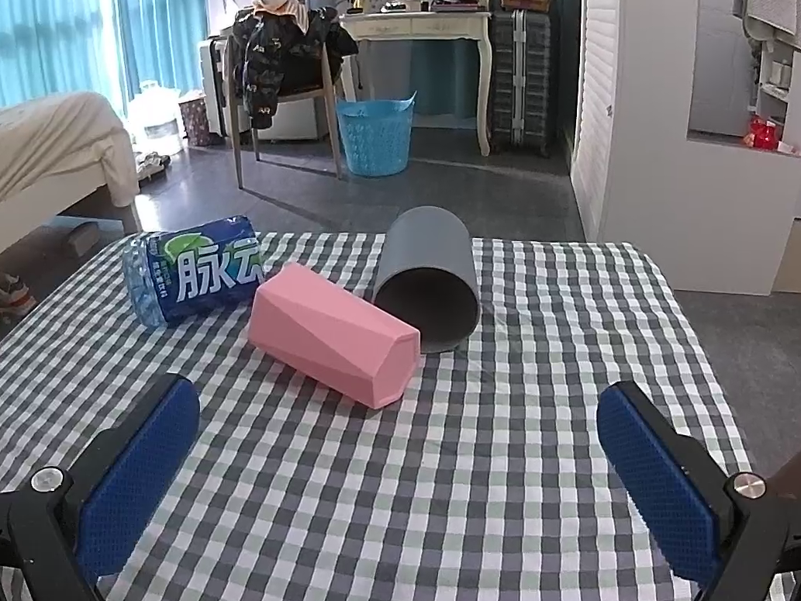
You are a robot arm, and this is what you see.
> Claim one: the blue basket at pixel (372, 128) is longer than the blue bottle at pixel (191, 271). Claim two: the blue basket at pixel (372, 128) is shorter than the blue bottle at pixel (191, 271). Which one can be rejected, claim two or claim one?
claim two
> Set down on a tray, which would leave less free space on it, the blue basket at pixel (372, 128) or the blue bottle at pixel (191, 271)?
the blue basket
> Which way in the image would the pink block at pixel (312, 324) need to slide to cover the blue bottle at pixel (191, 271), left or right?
left
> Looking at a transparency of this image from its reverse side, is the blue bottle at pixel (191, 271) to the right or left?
right
